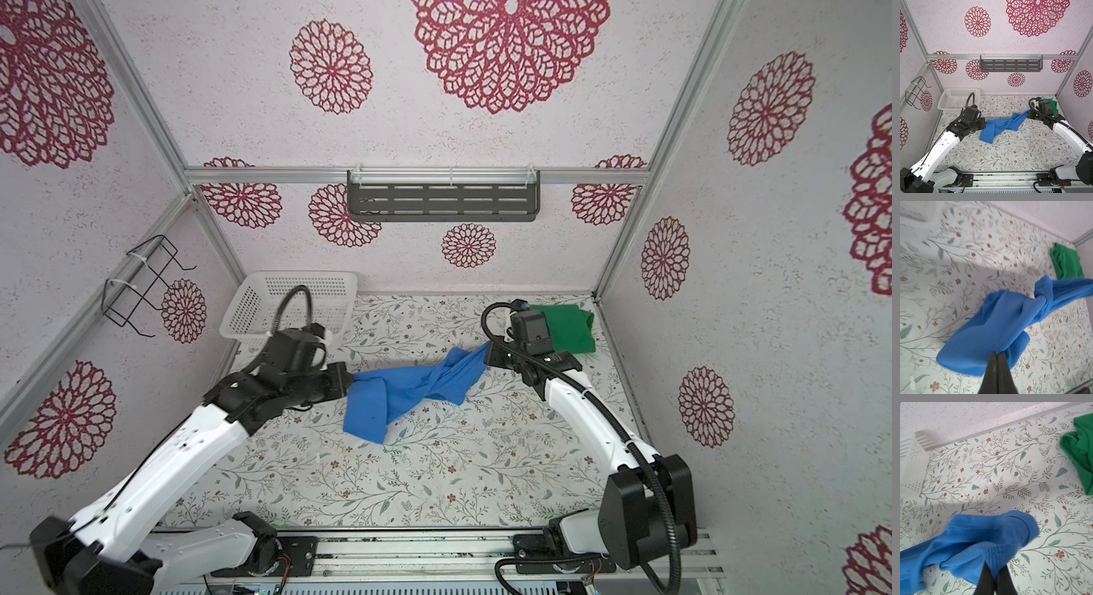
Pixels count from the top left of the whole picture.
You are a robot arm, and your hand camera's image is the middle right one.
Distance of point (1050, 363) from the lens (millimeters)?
417 millimeters
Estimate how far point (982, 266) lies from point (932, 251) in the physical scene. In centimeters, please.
14.7 centimeters
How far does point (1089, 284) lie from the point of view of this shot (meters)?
0.282 meters
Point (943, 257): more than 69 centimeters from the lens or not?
no
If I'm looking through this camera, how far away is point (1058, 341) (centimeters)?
46.0 centimeters
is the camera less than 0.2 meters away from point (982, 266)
no
